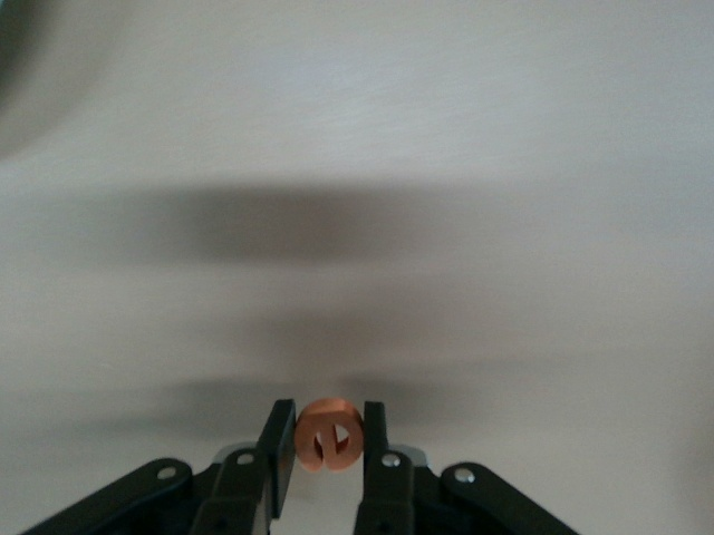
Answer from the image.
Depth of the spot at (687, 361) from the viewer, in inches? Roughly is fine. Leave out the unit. 7
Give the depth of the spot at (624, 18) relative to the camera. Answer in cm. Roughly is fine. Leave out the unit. 16
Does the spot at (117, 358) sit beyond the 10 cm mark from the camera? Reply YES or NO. YES.
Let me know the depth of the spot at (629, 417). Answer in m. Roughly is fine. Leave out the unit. 0.19
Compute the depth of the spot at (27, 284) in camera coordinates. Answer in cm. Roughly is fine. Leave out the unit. 17
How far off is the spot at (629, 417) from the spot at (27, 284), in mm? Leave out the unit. 264
